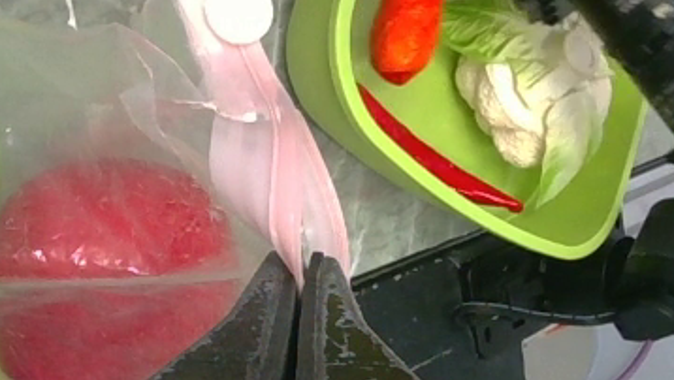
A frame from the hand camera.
Does the surface at (486, 243) fall at a range of less than 1000 millimetres from the camera?
yes
How far away does the surface at (172, 226) sit from the point where this was shot, in millimeters? Don't use digits.
two hundred forty-four millimetres
whats closer to the camera the surface at (140, 192) or the surface at (556, 247)
the surface at (140, 192)
depth from camera for the surface at (288, 222)
Use millimeters. Don't use digits.
one hundred forty-eight millimetres
How far does the surface at (503, 337) lie from the point of view of this shot, in millimeters? Don't use digits.
five hundred eighty-two millimetres
Distance from the surface at (288, 222) to the surface at (140, 192), in millimeters? Don't use digits.
one hundred fourteen millimetres
What distance is the surface at (21, 292) from the camera at, in millimeters? Don't use digits.
two hundred forty-six millimetres
